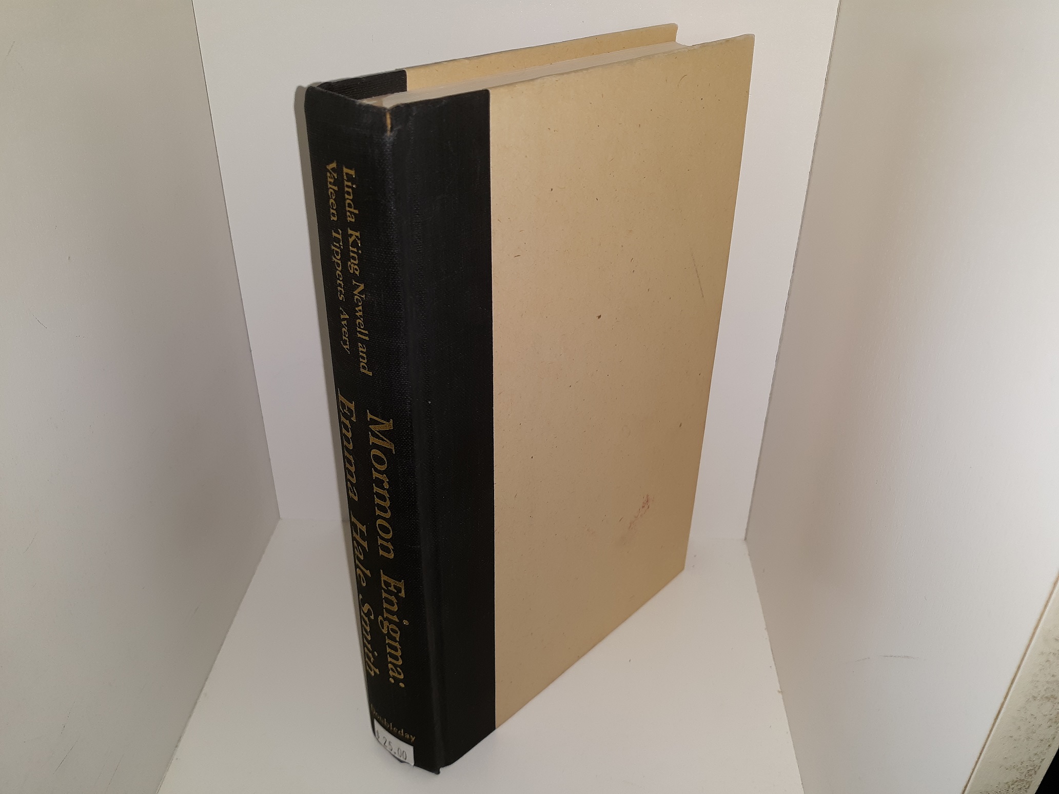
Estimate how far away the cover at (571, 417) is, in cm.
32.1
